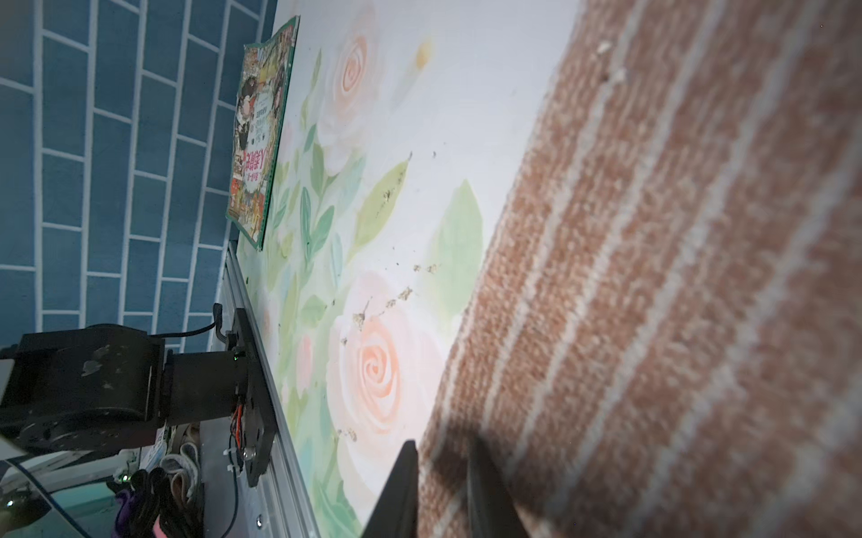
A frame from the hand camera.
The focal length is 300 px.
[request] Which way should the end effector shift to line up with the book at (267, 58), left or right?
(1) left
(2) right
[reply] (1)
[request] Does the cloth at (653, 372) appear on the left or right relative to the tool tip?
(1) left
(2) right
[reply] (2)
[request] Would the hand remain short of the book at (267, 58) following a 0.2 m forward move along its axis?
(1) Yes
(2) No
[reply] (1)
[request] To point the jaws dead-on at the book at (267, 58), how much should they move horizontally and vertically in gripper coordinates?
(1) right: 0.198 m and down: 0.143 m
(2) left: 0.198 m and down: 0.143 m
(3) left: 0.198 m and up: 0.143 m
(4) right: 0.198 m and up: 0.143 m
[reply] (3)
